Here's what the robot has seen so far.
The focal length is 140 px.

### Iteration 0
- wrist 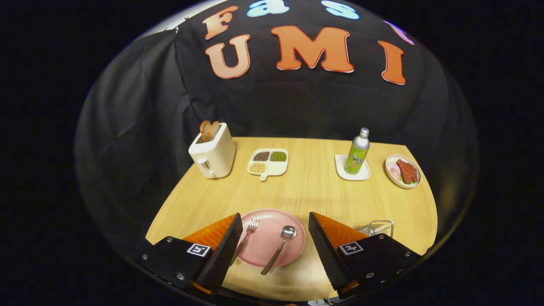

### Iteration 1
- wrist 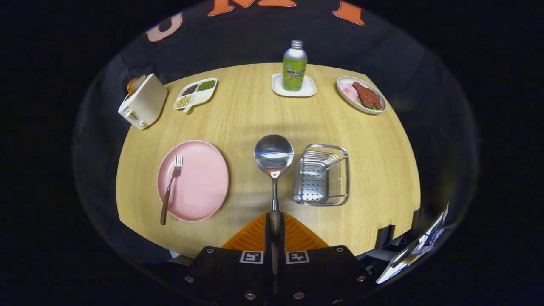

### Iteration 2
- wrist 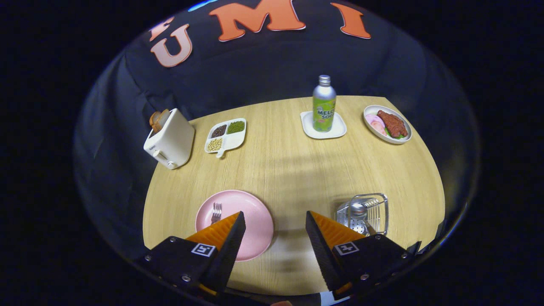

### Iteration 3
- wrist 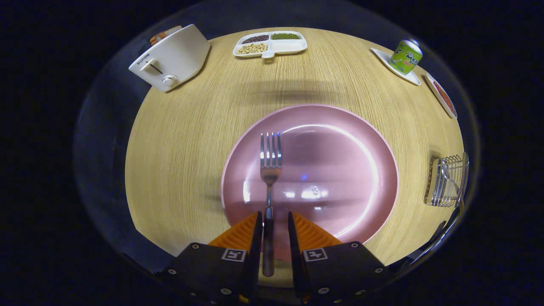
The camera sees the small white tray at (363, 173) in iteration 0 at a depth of 0.460 meters.
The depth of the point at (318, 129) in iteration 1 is 0.338 meters.
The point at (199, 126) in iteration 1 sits 0.350 meters from the camera.
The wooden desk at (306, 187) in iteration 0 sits 0.458 meters from the camera.
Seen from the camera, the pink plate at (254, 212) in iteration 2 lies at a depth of 0.298 meters.
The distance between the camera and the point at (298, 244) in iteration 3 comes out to 0.079 meters.
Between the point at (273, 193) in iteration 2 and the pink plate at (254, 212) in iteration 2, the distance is 0.071 meters.
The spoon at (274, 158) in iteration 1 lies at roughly 0.152 meters from the camera.
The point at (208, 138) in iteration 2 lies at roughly 0.494 meters from the camera.
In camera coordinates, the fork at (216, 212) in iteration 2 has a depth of 0.310 meters.
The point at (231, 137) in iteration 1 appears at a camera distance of 0.333 meters.
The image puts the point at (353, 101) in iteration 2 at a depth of 0.511 meters.
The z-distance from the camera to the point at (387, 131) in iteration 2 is 0.364 meters.
